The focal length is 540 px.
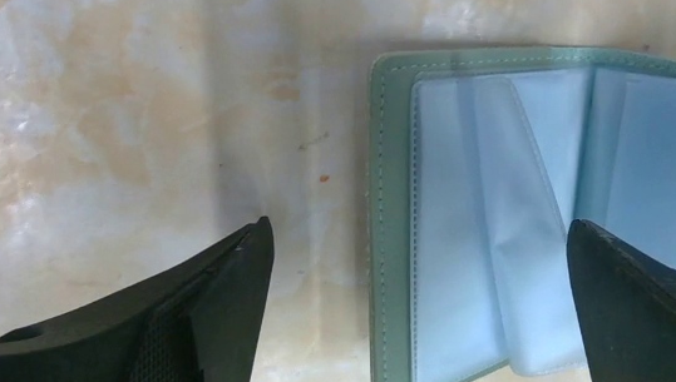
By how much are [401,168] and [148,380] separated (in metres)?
0.083

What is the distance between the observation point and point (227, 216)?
6.14 inches

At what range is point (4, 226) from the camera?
14.8cm

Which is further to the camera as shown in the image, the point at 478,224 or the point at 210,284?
the point at 478,224

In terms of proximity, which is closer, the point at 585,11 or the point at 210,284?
the point at 210,284

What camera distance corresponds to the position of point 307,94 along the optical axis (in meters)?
0.146

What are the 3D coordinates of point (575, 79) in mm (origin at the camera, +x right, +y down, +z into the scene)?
(69, -33, 149)

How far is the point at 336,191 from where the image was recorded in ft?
0.518

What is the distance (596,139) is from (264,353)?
122 mm

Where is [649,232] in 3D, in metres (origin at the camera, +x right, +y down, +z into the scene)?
(0.088, 0.012, 0.143)

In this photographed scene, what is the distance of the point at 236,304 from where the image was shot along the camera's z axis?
0.124 metres

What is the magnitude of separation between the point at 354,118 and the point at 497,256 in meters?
0.059

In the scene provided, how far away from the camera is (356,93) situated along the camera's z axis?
14.7 cm

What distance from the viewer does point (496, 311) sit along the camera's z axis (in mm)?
168

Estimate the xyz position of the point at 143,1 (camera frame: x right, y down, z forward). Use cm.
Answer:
(-4.5, -4.4, 13.2)

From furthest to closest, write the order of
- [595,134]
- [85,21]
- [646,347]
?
[595,134] → [85,21] → [646,347]

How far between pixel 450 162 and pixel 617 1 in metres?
0.070

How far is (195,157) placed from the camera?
0.486 ft

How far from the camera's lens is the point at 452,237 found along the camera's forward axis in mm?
156

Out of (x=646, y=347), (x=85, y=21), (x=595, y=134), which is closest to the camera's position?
(x=646, y=347)

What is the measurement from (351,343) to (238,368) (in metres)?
0.060

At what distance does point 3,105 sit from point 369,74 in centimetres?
8.7

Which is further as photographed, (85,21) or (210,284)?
(85,21)
